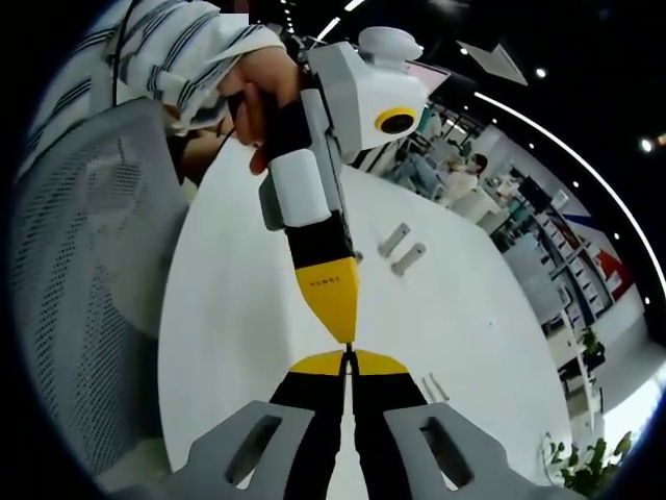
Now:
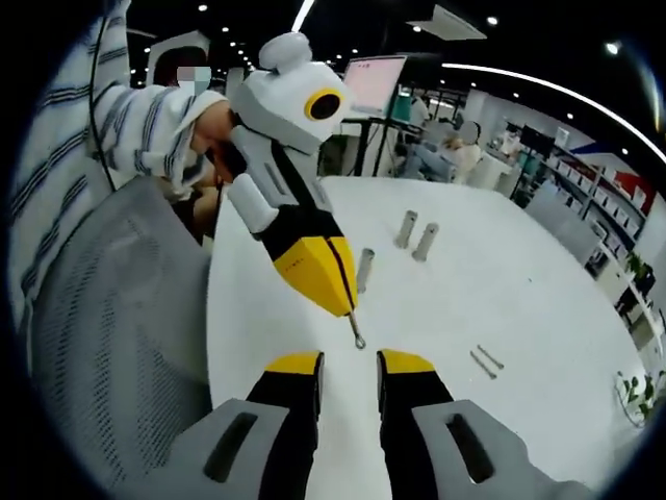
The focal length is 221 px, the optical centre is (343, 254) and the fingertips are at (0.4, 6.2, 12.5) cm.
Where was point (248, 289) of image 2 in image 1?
[221, 253]
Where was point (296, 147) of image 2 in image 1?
[339, 141]
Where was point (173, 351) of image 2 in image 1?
[125, 296]
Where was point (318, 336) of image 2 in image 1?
[291, 330]
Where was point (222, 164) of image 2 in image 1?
[251, 118]
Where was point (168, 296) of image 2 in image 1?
[133, 236]
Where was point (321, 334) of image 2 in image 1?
[290, 327]
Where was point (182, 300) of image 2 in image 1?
[147, 243]
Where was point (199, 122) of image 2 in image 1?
[246, 59]
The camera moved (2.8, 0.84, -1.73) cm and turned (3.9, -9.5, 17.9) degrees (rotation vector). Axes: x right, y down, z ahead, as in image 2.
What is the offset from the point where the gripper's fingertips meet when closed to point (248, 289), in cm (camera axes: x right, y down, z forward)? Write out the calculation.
Match in image 1: (221, 253)
Lens distortion: too large to triangulate
Estimated depth: about 25.9 cm
Right of the camera: about -12.1 cm
Down from the camera: about 4.3 cm
From the fingertips = (right, down, depth) - fingertips = (-12.1, 4.3, 25.9) - (0.4, 6.2, 12.5) = (-12.5, -1.9, 13.4) cm
Would the fingertips close on that exact spot? no
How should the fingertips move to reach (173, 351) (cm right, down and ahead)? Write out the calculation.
Match in image 1: (125, 296)
Lens distortion: too large to triangulate
Estimated depth: about 16.1 cm
Right of the camera: about -17.7 cm
Down from the camera: about 10.0 cm
From the fingertips = (right, down, depth) - fingertips = (-17.7, 10.0, 16.1) - (0.4, 6.2, 12.5) = (-18.1, 3.8, 3.6) cm
Would the fingertips close on that exact spot? no
